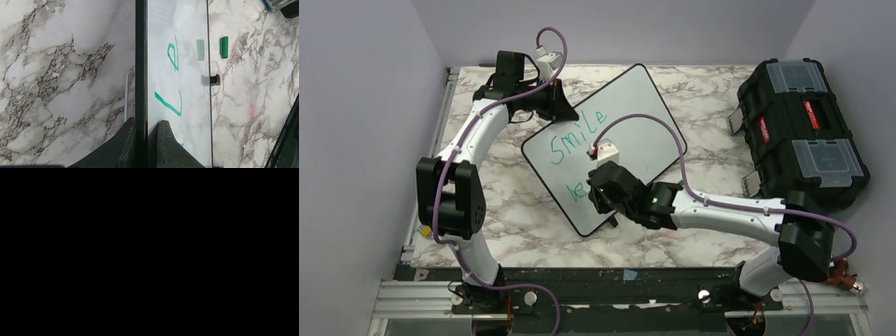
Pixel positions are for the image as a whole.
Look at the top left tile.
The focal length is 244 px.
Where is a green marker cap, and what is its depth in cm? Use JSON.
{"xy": [224, 47], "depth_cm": 45.7}
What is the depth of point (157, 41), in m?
0.151
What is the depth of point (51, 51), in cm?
30.4
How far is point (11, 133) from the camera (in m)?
0.273
